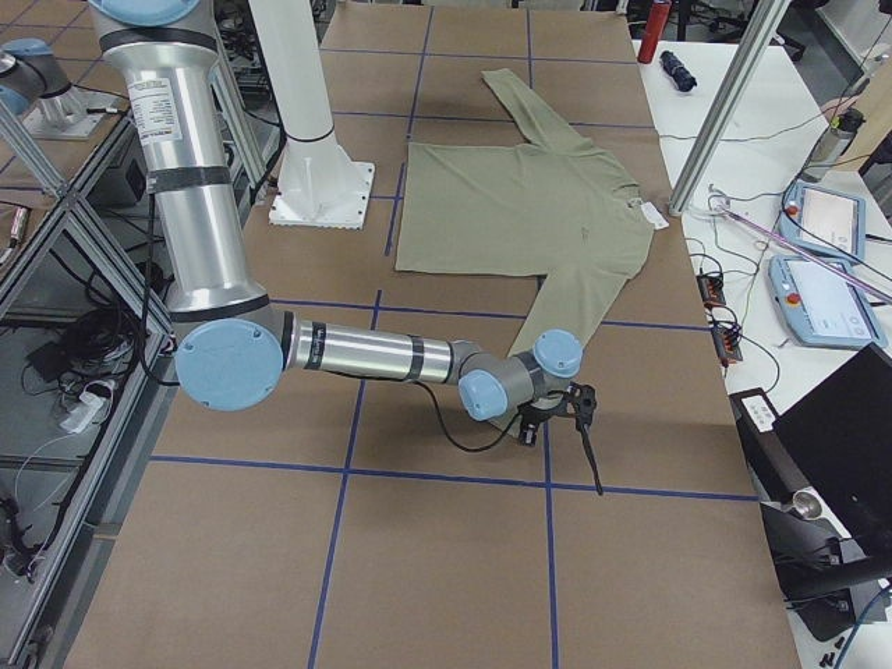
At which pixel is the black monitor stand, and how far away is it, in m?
(818, 570), 0.974 m
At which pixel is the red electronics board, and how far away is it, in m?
(710, 286), 1.378 m
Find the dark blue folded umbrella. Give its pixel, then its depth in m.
(672, 64), 2.045 m
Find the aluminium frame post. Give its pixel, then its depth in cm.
(764, 25), 102.3 cm
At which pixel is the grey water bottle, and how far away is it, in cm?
(843, 127), 154.7 cm
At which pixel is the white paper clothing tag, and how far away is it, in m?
(651, 212), 1.445 m
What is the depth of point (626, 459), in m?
1.039
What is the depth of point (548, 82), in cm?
184.3
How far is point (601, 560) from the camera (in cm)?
92.7
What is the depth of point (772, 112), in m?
1.921
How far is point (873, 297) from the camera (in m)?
1.358
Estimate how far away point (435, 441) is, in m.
1.055
